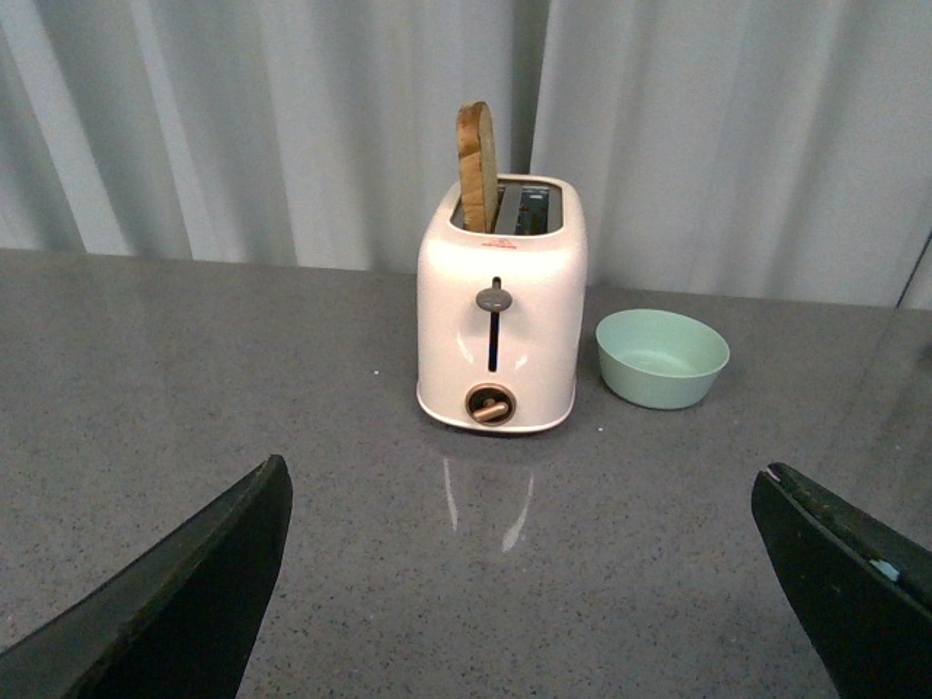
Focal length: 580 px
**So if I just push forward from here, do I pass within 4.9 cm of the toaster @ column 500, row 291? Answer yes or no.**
No

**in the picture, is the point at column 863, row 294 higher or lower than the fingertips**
Higher

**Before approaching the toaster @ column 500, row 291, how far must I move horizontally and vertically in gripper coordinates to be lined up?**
Right 1.5 cm and down 8.8 cm

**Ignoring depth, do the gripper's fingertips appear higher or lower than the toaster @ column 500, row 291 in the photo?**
Lower

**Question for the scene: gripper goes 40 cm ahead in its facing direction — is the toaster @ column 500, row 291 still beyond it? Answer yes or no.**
No

